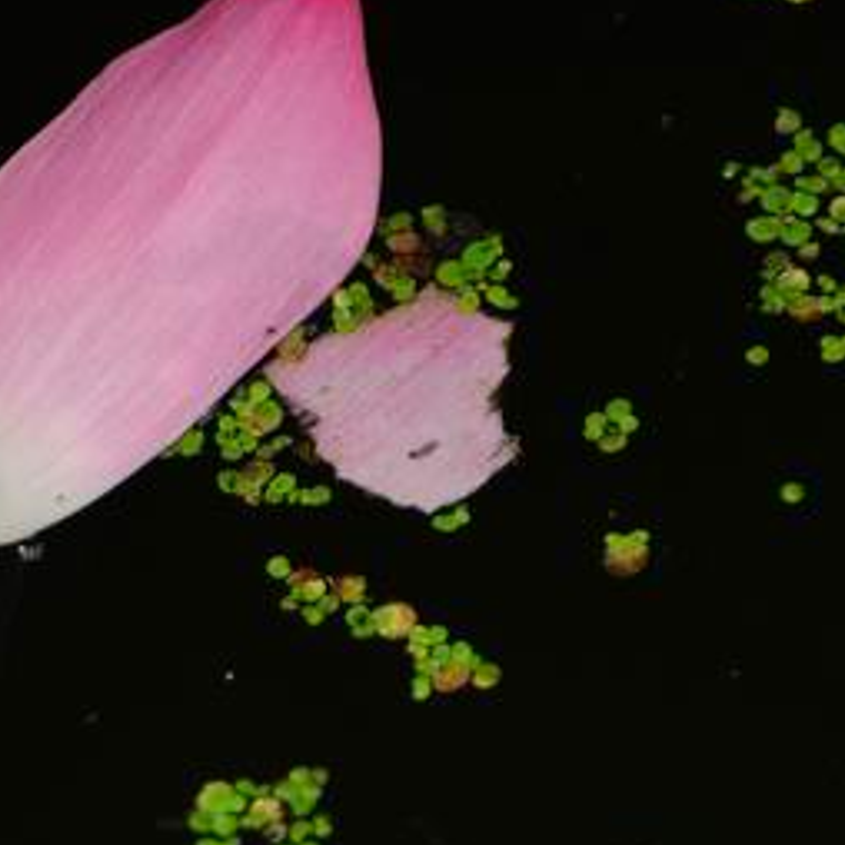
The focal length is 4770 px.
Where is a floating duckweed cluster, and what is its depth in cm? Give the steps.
Pixel: (384, 627)
Endpoints: (267, 567), (494, 690)
Span in pixels = sqrt((494 - 267)**2 + (690 - 567)**2) = 258 px
Actual span ~ 3.5 cm
Distance from the camera = focal length * actual span / span in pixels = 4770 * 3.5 / 258 = 64.7 cm
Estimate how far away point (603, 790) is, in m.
0.64
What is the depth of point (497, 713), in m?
0.64
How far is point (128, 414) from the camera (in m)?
0.64
